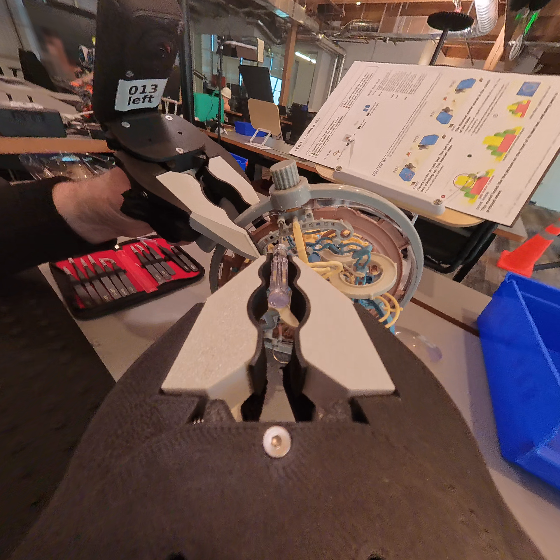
* **depth at pixel (85, 234):** 25.8 cm
* **more distant: pixel (509, 321) or pixel (459, 551):** Pixel (509, 321)
* **farther item, pixel (162, 191) vs pixel (187, 387):** Pixel (162, 191)
* **pixel (296, 278)/pixel (355, 232) closer to camera:** Pixel (296, 278)
* **distance pixel (355, 232) to pixel (296, 278):** 10.9 cm
* **dist pixel (459, 551) to pixel (85, 234):** 34.1 cm
